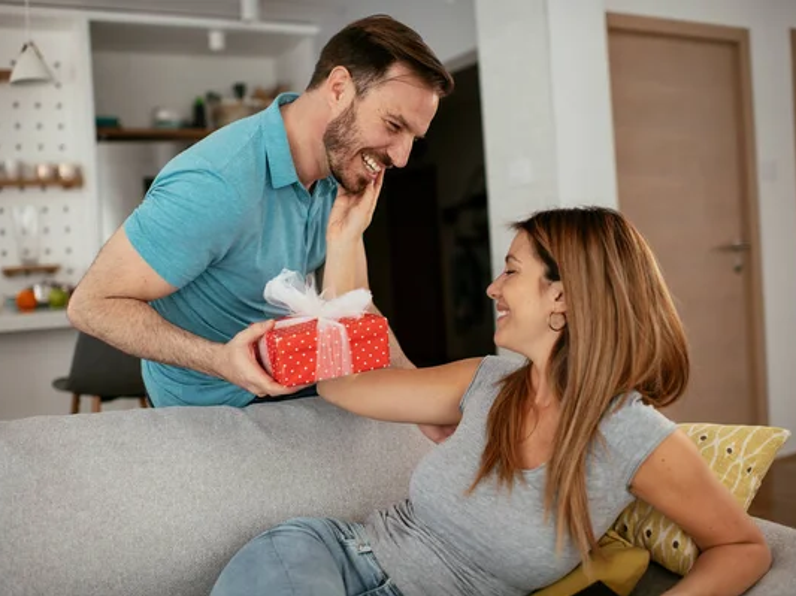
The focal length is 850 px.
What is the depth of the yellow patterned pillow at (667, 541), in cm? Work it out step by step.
Edges: (769, 425), (673, 573)
Actual size ≈ 31.8 cm
Apparent size = √((769 - 673)² + (573 - 425)²) = 176 px
Distance from the camera = focal length × actual size / apparent size = 850 × 31.8 / 176 = 153.6 cm
